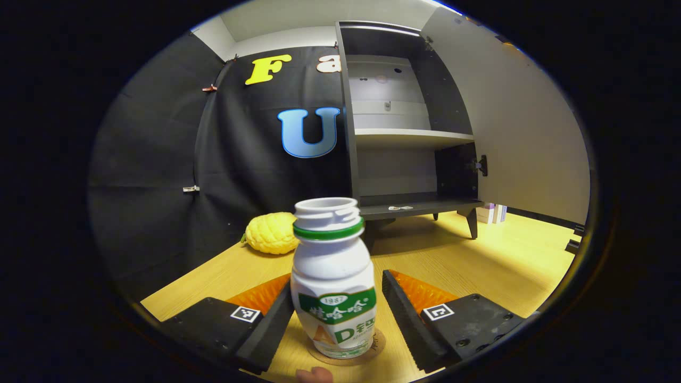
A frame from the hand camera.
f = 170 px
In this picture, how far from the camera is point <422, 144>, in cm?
About 46.0 cm.
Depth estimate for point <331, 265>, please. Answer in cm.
About 9.1 cm.
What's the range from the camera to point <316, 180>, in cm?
About 80.7 cm.
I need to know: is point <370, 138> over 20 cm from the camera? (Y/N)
Y.
